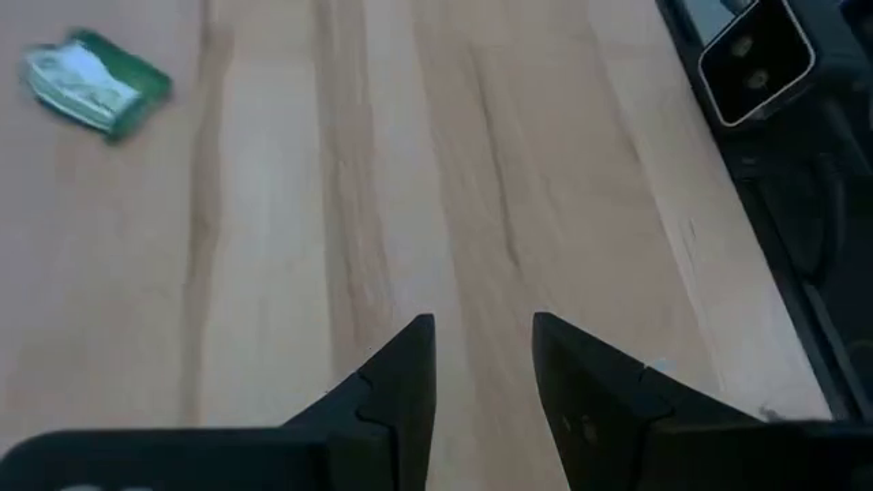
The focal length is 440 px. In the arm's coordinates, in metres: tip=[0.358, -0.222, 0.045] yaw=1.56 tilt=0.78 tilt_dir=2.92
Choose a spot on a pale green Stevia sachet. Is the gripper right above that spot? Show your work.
Pale green Stevia sachet: pixel (86, 77)
Spot straight below the gripper: (443, 359)
Offset right in the image ≈ -0.141 m
Offset up in the image ≈ 0.104 m
Image right, in the arm's axes = (cos(yaw), sin(yaw)) = (cos(1.56), sin(1.56)) = (0.011, 1.000)
Image up, in the arm's axes = (-sin(yaw), cos(yaw)) = (-1.000, 0.011)
Move = offset right × image right + offset up × image up = -0.141 × (0.011, 1.000) + 0.104 × (-1.000, 0.011) = (-0.106, -0.140) m
New position = tip + move = (0.358, -0.222) + (-0.106, -0.140) = (0.252, -0.362) m
Distance to move = √((-0.106)² + (-0.140)²) = 0.176 m
Lined up (within 0.02 m)? 0.176 ≥ 0.02, so no
